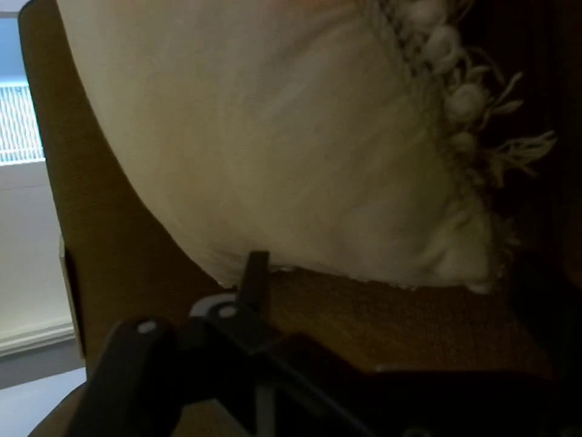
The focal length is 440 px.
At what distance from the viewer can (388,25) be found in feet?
0.57

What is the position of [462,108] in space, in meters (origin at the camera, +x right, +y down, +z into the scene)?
(0.067, -0.043, 0.171)

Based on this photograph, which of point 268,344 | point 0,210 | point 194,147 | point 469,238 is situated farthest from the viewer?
point 0,210

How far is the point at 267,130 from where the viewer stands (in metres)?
0.19

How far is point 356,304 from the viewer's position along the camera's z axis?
35.5 centimetres

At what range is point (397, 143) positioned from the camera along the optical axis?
168 millimetres

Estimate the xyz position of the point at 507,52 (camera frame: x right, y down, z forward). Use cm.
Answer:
(9.4, -7.2, 19.1)

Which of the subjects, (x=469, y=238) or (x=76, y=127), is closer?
(x=469, y=238)

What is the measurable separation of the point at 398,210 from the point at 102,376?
4.64 inches

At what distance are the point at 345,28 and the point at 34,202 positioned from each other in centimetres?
262.8

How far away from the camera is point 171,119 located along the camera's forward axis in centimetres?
21.8

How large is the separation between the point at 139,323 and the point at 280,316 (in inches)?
16.09

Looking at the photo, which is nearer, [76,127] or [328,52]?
[328,52]

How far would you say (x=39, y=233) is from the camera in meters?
2.42

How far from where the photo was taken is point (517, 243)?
0.651 ft

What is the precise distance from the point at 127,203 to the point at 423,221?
1.937 ft

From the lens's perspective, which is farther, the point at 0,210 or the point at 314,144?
the point at 0,210

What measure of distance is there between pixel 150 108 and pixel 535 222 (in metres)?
0.19

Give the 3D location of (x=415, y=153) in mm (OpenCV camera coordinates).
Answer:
(47, -24, 167)

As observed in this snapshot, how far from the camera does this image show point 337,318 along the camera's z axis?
38.7 centimetres

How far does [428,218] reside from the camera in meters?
0.17

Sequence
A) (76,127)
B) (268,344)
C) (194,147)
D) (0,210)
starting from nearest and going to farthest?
(268,344)
(194,147)
(76,127)
(0,210)

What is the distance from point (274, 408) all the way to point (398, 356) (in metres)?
0.24
